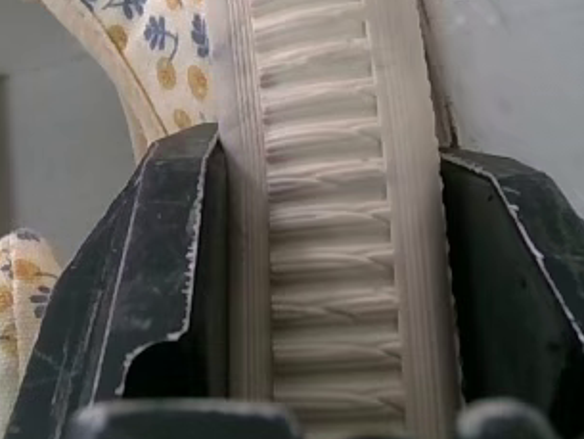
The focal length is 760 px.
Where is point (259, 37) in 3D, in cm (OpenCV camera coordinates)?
(-0.4, -2.3, 9.3)

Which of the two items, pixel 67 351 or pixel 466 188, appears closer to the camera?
pixel 67 351

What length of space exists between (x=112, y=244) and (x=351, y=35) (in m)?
0.040

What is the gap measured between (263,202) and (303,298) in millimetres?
12

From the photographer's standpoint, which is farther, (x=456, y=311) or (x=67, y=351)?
(x=456, y=311)

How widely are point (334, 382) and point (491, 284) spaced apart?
2.1 centimetres

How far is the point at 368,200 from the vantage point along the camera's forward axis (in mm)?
85

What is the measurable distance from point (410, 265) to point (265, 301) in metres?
0.017

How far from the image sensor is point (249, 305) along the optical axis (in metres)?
0.088

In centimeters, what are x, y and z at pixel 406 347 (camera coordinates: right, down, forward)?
(1.2, 1.3, 8.3)

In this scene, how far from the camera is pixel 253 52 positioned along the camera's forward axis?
0.304 feet

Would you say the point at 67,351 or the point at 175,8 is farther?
the point at 175,8

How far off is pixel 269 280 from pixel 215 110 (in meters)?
0.022

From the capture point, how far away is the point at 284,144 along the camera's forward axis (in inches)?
3.53

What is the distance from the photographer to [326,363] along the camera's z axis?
0.281 ft

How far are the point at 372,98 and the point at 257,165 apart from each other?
0.016 m

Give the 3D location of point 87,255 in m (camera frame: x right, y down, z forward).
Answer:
(-0.019, 0.003, 0.071)

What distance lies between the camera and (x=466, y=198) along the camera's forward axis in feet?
0.276

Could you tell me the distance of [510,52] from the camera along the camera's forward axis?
10.4cm

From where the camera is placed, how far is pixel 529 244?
6.8cm

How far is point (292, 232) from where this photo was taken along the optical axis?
0.287 feet
